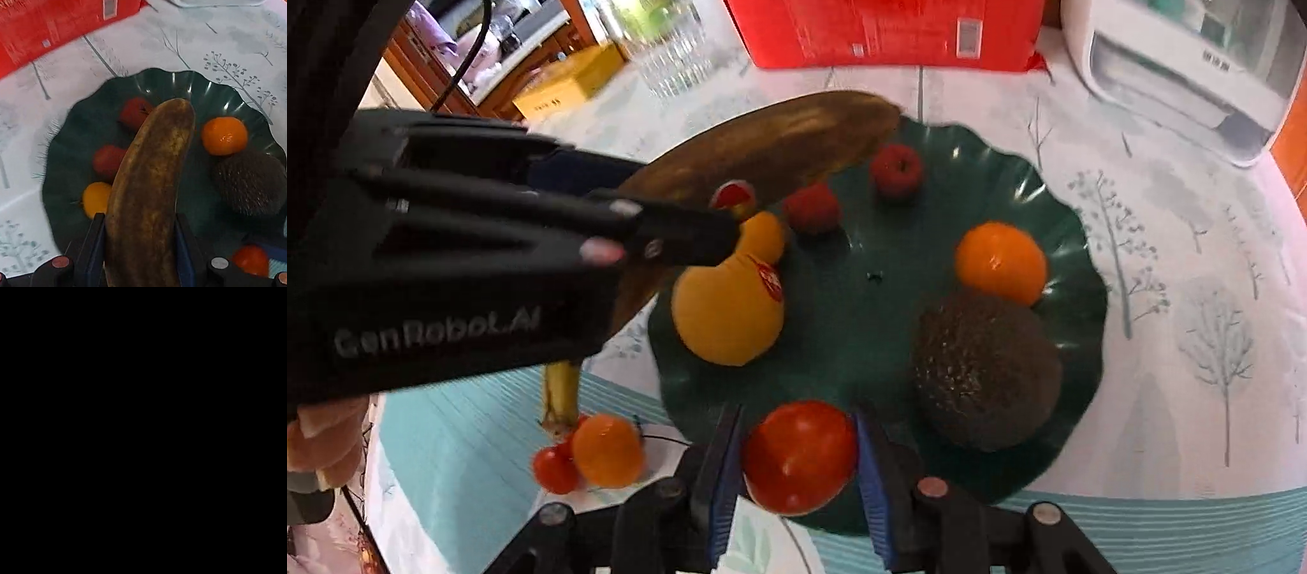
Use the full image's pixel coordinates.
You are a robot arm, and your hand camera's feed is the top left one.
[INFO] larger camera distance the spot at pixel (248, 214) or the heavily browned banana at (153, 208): the spot at pixel (248, 214)
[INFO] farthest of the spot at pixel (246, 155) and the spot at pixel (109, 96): the spot at pixel (109, 96)
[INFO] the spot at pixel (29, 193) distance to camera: 0.207 m
